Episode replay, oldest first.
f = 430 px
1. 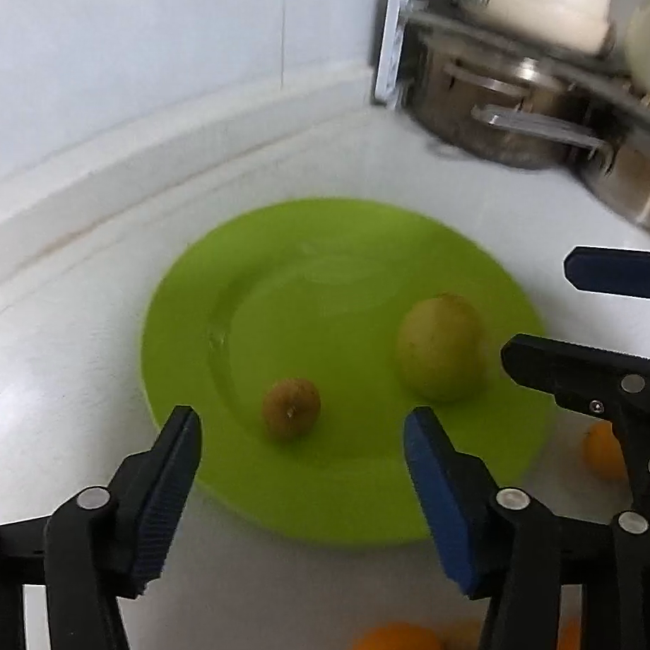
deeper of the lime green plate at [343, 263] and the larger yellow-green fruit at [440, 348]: lime green plate
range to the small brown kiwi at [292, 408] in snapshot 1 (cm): 18.1
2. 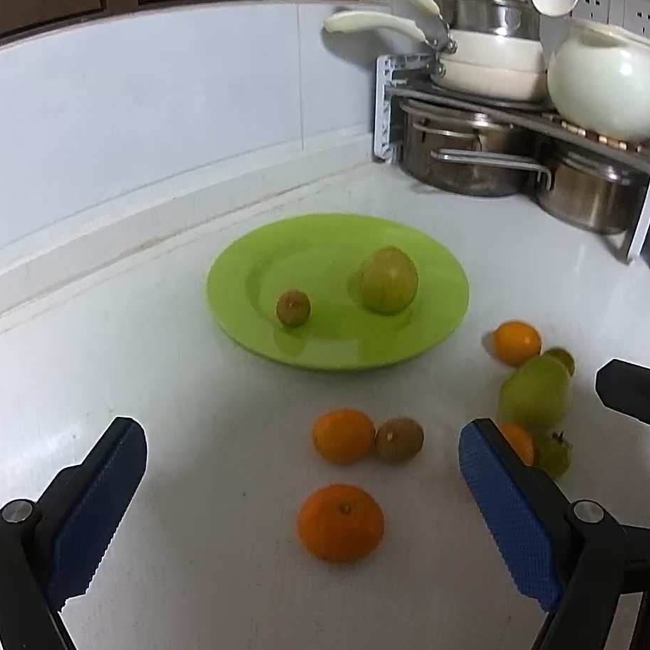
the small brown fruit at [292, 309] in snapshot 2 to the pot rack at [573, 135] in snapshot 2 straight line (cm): 37.0
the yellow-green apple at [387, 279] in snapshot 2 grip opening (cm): 5.0
